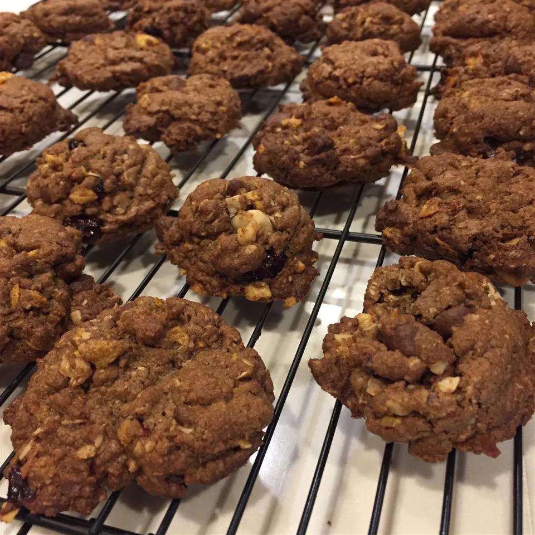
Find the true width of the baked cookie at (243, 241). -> 5.4 centimeters
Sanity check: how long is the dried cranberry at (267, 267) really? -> 1.5 centimeters
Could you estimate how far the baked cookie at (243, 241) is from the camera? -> 25.5 centimeters
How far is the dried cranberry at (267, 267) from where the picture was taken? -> 25.8 centimeters
